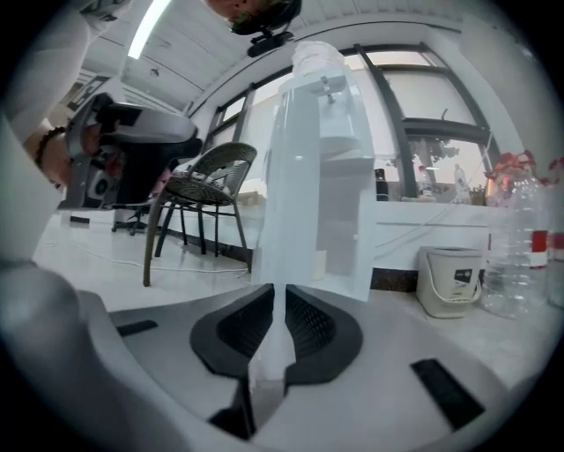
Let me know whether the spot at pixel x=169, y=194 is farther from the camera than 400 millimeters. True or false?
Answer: true
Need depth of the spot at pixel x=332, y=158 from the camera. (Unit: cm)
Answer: 28.4
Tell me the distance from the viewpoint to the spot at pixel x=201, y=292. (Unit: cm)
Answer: 38.5
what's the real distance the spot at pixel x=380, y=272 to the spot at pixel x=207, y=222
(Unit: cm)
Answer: 128.2
